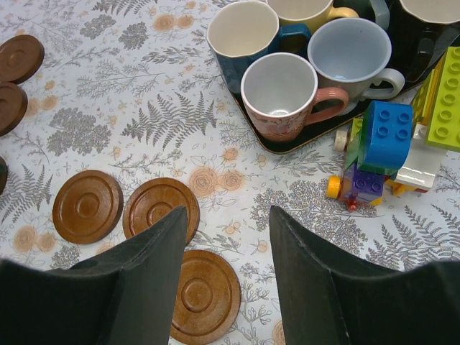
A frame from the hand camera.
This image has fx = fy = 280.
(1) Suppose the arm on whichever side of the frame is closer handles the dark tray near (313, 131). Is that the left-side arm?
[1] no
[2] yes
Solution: [1] no
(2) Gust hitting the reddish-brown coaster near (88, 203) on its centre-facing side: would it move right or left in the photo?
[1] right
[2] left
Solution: [2] left
